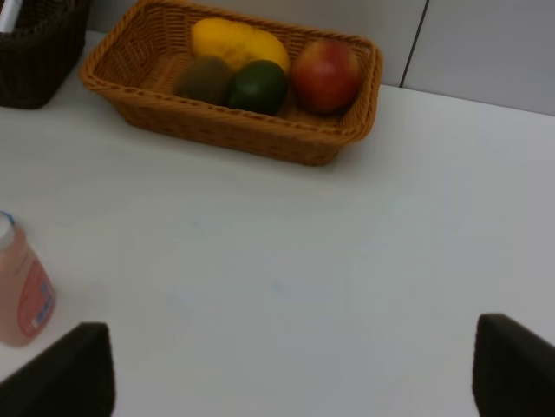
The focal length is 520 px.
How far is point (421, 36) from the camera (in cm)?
62.7
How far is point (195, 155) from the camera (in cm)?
55.7
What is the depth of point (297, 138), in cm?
50.3
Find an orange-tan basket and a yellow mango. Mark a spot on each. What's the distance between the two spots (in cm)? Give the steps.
Orange-tan basket: pixel (133, 69), depth: about 61.0 cm
Yellow mango: pixel (241, 43), depth: about 60.5 cm
Gap across the image: about 12.8 cm
Depth gap = 61.0 - 60.5 = 0.5 cm
Total distance = sqrt(gap across the image^2 + depth gap^2) = sqrt(12.8^2 + 0.5^2) = 12.8 cm
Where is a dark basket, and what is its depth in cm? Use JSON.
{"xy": [41, 51], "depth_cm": 53.0}
